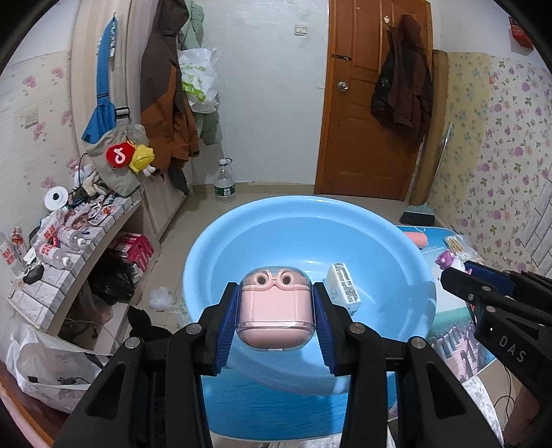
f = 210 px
Question: Find the depth of the surface at (x=284, y=150). Measure in centimeters.
Answer: 149.5 cm

Question: Estimate the camera's range to the surface at (x=314, y=246). Measure in centimeters.
Answer: 30.7 cm

Question: Point to the light blue basin. Write none for anything that's not in the picture.
Answer: (x=311, y=221)

